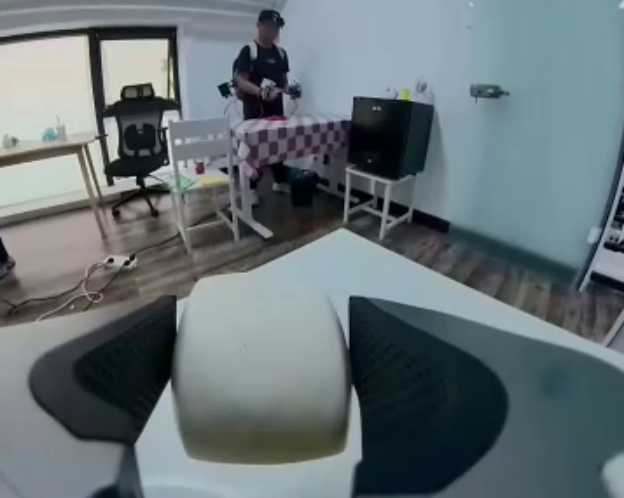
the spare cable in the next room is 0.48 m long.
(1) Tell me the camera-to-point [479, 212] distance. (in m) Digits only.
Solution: 1.68
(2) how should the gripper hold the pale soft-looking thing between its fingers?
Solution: squeeze it gently from both sides so it doesn't get squashed.
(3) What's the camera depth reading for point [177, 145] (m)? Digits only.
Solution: 1.22
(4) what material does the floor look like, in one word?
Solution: wood
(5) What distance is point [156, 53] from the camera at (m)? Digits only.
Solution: 2.01
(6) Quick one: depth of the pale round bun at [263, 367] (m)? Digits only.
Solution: 0.08
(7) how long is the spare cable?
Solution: 0.48 m
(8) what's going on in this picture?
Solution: a gripper with dark pads is holding a pale rounded object over a white table, while a person in a cap stands by a checkered table in the background.
